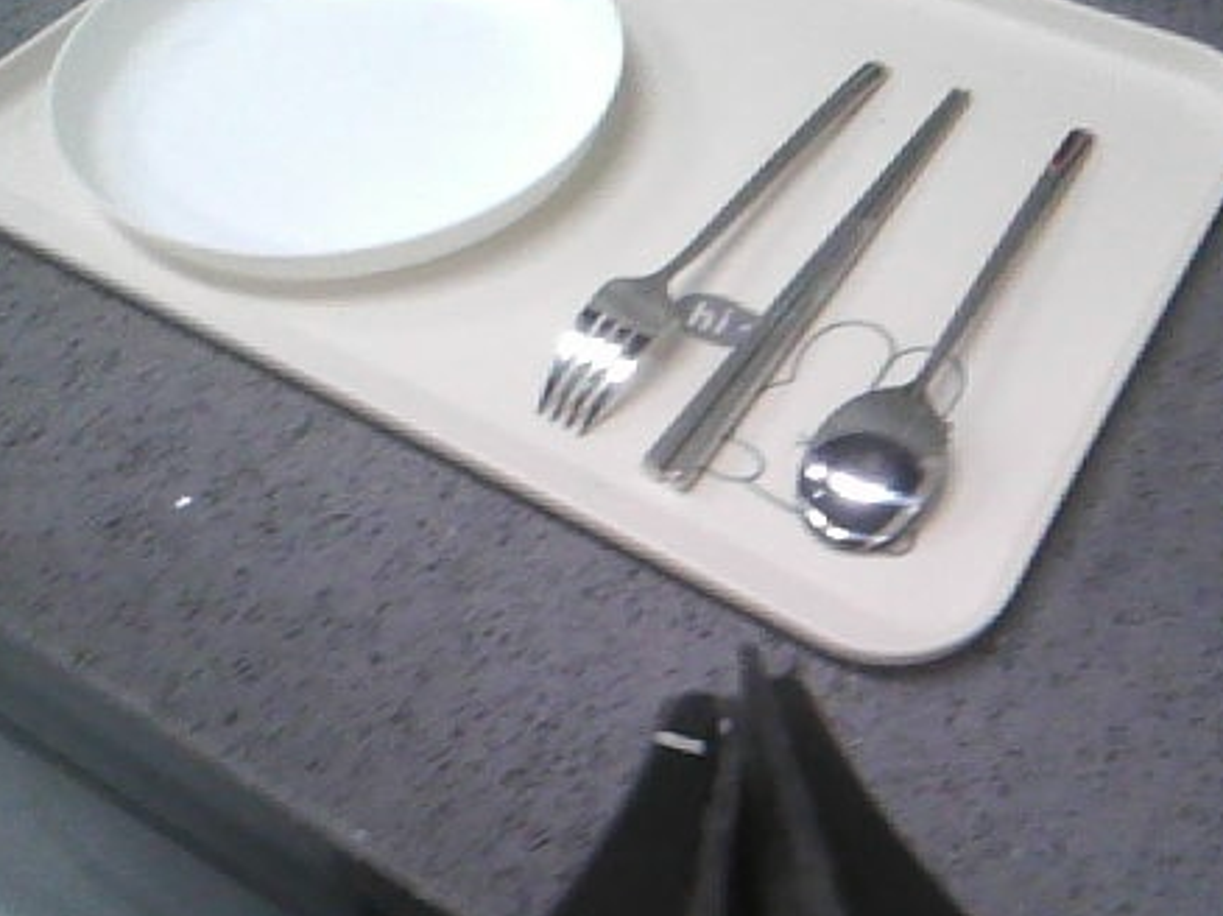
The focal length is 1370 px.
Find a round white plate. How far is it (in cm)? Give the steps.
Position in the image: (333, 87)
Edges: (60, 144), (621, 32)
Size in pixels = √((621 - 60)² + (144 - 32)²) = 572 px
Real size ≈ 18.2 cm
Distance = focal length × real size / size in pixels = 1370 × 18.2 / 572 = 43.6 cm
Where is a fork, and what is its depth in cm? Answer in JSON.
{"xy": [632, 311], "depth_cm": 39.4}
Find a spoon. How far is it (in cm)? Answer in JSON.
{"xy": [875, 462], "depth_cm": 36.5}
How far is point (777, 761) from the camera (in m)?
0.10
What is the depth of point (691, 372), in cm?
39.7
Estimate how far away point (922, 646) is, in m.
0.33
